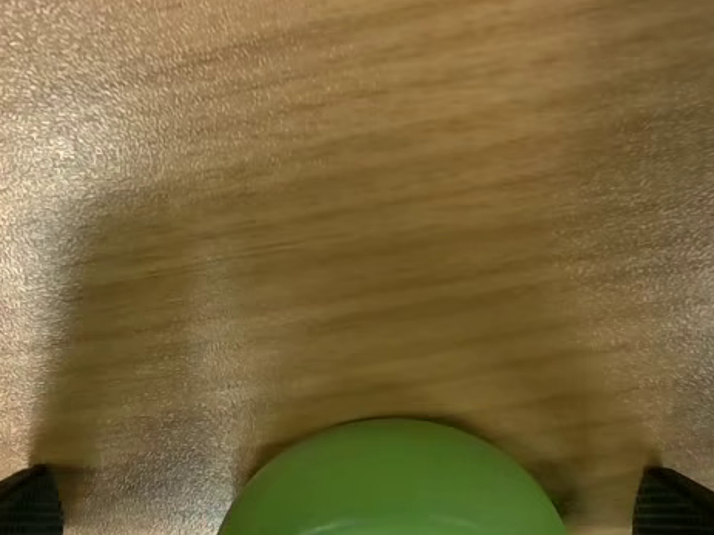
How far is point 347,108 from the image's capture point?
2.80 inches

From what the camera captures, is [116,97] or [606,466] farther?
[606,466]

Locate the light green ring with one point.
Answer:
(392, 534)

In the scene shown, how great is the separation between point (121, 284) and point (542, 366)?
59 millimetres

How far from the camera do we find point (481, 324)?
3.25 inches

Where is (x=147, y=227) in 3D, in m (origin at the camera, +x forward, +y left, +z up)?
(0.077, 0.027, 0.005)

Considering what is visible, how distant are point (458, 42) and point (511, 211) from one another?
0.071 ft

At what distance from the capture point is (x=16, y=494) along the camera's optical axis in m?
0.08

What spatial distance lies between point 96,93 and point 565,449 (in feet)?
0.27

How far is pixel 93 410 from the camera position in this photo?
0.09 m

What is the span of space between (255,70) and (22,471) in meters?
0.07

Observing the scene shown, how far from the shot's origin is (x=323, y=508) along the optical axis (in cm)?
7.4

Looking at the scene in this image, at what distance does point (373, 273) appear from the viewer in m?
0.08

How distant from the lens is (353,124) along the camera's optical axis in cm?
7.2

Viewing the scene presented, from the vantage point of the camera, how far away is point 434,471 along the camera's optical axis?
77 mm

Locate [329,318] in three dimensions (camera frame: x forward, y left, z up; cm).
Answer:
(8.2, 0.4, -0.7)

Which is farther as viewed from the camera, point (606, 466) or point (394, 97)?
point (606, 466)
